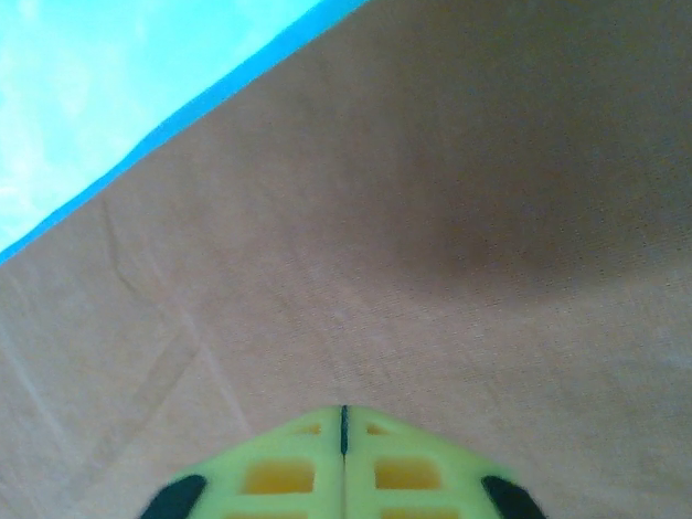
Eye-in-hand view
Which of these is closer to the viewer: point (248, 77) or point (535, 221)?
Answer:
point (535, 221)
dist point (475, 21) to point (248, 77) in inches?
Answer:
2.6 in
Point (440, 271) and point (301, 39): distance in inches?
Answer:
2.9 in
Compute the depth of point (301, 39) in camera coordinates. (Unit: inches)
Answer:
4.6 in
Roughly how far is point (32, 208) from point (535, 221) in the actual scene in inches?
Answer:
8.4 in
What distance is point (32, 208) from the camera at in inches?
Answer:
7.8 in
Could you figure out which of point (475, 21) and point (440, 271) is farther away?
Answer:
point (440, 271)
